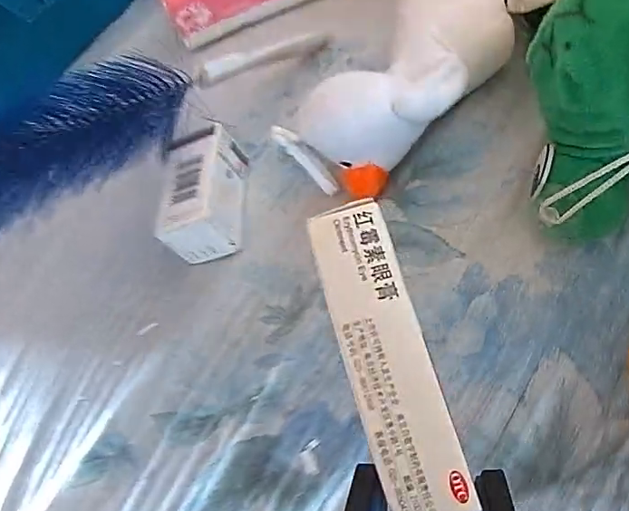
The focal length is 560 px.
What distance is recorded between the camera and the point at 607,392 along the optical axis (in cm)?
17.7

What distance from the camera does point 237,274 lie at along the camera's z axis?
0.870 feet

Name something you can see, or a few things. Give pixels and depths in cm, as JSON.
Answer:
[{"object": "small barcoded carton", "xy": [203, 196], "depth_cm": 25.7}, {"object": "long white ointment box", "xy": [385, 355], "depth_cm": 11.1}, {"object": "white duck plush", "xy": [399, 91], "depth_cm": 23.0}]

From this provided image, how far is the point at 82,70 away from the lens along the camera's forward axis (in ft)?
1.481

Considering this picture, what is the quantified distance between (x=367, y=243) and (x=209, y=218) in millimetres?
144

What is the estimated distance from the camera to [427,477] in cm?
9.9

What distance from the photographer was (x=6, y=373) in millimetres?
300

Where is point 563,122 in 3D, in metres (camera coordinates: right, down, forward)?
(0.087, -0.051, 0.184)

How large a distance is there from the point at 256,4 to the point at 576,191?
26.9cm

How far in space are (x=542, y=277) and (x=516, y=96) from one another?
0.346ft

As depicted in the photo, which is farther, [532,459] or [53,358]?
[53,358]

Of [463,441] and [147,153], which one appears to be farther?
[147,153]

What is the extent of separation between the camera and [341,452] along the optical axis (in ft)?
0.667

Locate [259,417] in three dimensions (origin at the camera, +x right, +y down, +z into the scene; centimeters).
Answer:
(-2.4, 6.6, 22.4)

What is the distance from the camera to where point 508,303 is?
0.687 ft

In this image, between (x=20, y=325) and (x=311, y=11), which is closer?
(x=20, y=325)

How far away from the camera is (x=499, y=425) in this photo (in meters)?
0.187

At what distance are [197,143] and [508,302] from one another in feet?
0.567
